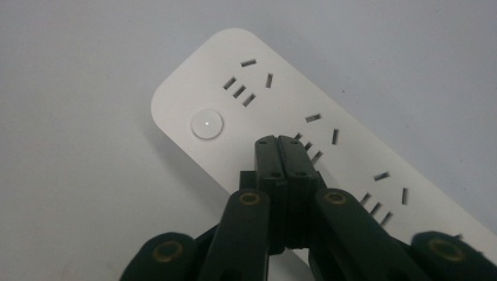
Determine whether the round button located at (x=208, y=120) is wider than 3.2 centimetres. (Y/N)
N
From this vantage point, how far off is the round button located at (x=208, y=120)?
11.8 centimetres
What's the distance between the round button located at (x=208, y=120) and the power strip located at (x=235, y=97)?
1.7 centimetres
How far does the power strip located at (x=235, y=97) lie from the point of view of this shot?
12.2 centimetres
